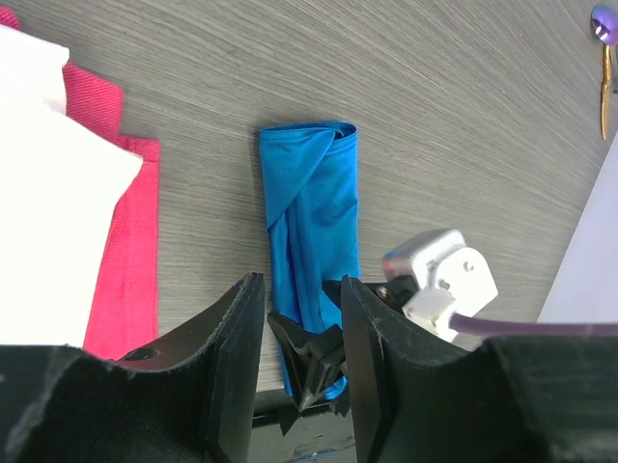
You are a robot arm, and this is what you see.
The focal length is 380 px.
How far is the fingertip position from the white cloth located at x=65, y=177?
125 millimetres
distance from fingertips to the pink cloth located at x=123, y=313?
165 millimetres
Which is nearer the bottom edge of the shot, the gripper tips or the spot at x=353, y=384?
the spot at x=353, y=384
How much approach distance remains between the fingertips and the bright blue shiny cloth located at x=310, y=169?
146 millimetres
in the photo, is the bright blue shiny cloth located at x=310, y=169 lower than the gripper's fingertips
no
